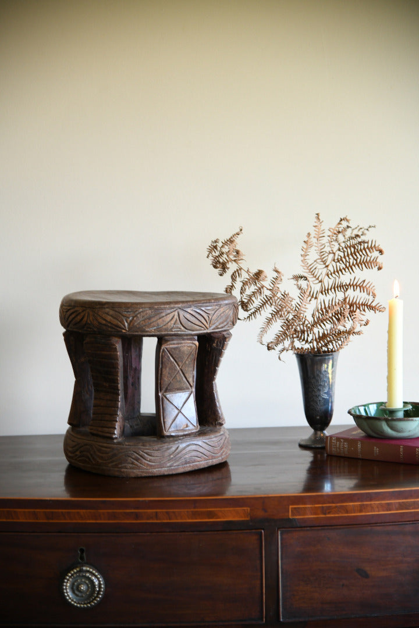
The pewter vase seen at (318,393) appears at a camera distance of 5 feet.
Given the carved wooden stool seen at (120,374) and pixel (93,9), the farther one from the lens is pixel (93,9).
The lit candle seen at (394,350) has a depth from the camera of 5 feet.
